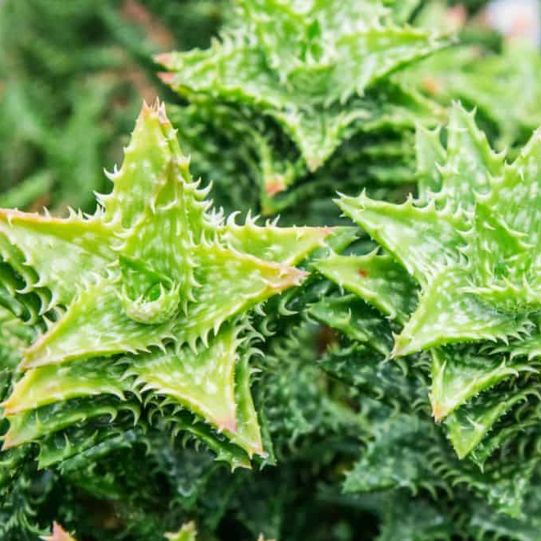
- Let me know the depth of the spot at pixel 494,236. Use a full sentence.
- The camera sees the spot at pixel 494,236 at a depth of 343 mm.
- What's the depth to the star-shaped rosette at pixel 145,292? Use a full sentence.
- The distance from the camera to the star-shaped rosette at pixel 145,292 is 329 mm.
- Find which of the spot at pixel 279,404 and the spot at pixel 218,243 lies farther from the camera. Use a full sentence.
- Between the spot at pixel 279,404 and the spot at pixel 218,243, the more distant from the lens is the spot at pixel 279,404.
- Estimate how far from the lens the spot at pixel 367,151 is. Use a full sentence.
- The z-distance from the camera to the spot at pixel 367,151 is 407 mm.
